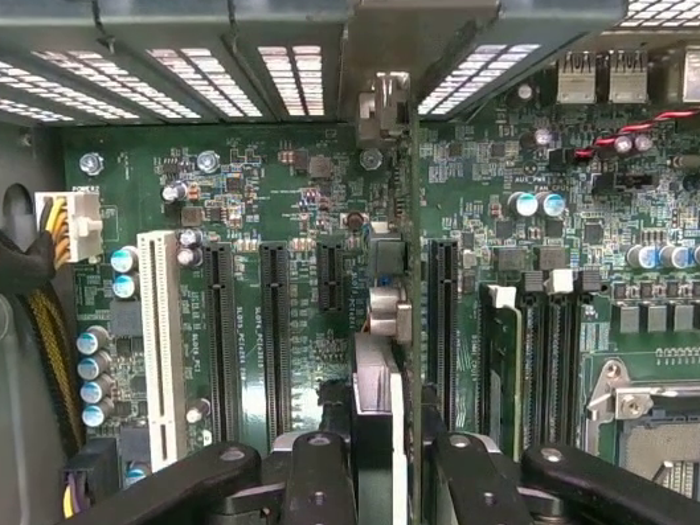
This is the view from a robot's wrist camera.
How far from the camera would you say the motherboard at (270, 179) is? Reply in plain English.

The camera's distance to the motherboard at (270, 179) comes out to 188 mm.

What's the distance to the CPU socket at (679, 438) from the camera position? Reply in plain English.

The camera's distance to the CPU socket at (679, 438) comes out to 204 mm.

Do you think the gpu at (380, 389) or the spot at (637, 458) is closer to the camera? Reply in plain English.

Comparing the gpu at (380, 389) and the spot at (637, 458), the smaller distance from the camera belongs to the gpu at (380, 389).

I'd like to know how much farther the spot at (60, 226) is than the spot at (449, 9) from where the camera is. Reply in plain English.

Subtracting the depth of the spot at (449, 9) from that of the spot at (60, 226) gives 80 mm.

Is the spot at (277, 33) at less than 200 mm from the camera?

yep

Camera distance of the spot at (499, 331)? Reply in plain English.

Seen from the camera, the spot at (499, 331) lies at a depth of 181 mm.

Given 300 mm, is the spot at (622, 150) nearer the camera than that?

yep

